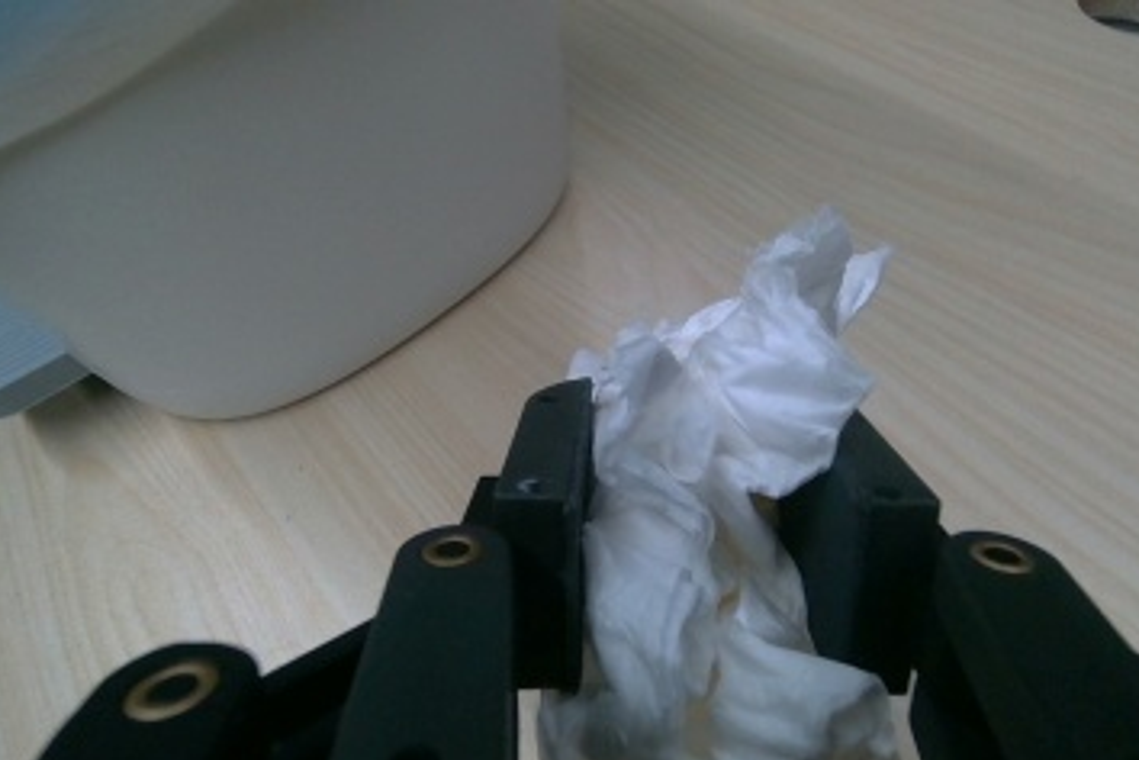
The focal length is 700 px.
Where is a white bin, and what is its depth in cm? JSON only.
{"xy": [278, 194], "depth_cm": 16.8}
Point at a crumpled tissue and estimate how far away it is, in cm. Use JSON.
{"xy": [728, 468], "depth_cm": 8.7}
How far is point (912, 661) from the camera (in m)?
0.08
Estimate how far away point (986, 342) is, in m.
0.22
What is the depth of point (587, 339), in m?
0.23
